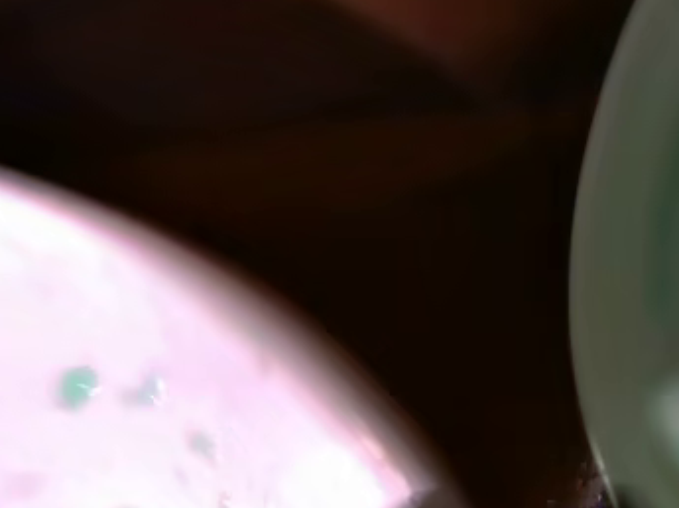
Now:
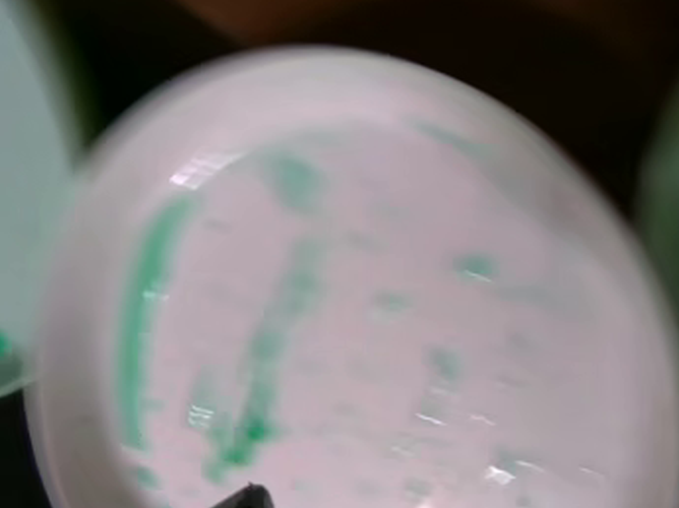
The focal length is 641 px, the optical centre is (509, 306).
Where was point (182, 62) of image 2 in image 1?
out of view
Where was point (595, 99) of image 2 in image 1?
out of view
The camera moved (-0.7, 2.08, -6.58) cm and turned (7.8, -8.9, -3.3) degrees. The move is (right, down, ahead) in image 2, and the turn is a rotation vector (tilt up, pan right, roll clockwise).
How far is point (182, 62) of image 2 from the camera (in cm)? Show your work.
Match in image 1: out of view, so can't triangulate
Depth ≈ 20.5 cm
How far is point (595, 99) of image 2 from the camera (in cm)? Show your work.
Match in image 1: out of view, so can't triangulate
Depth ≈ 17.1 cm
